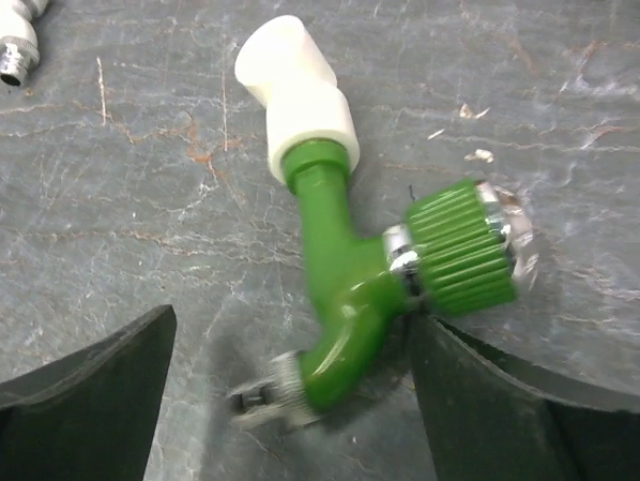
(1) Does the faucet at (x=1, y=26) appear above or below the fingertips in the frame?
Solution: In the frame, the faucet at (x=1, y=26) is above the fingertips.
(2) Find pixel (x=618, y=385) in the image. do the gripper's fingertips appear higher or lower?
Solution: In the image, the gripper's fingertips appear higher than pixel (x=618, y=385).
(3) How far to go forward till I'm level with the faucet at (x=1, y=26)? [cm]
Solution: 23.0 cm in the pointing direction.
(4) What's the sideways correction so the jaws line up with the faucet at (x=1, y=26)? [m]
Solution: Roughly 0.201 m left.
